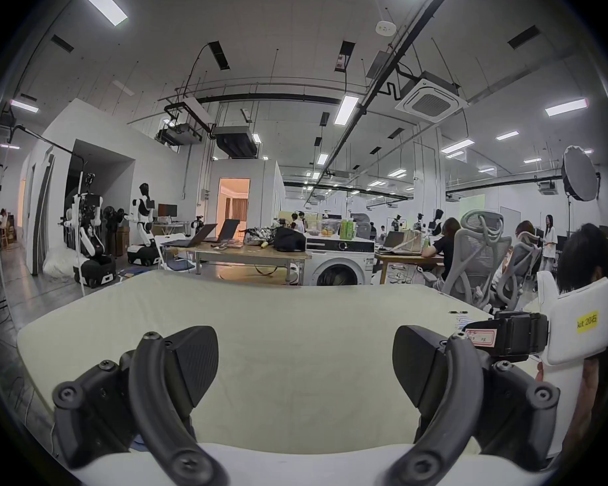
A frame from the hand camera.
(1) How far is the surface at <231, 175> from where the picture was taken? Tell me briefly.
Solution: About 5.91 m.
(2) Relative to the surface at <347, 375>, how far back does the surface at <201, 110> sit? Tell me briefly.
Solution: Around 2.70 m, I think.
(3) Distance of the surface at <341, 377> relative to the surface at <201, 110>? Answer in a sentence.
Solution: My estimate is 4.89 m.
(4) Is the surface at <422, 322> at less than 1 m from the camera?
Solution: Yes
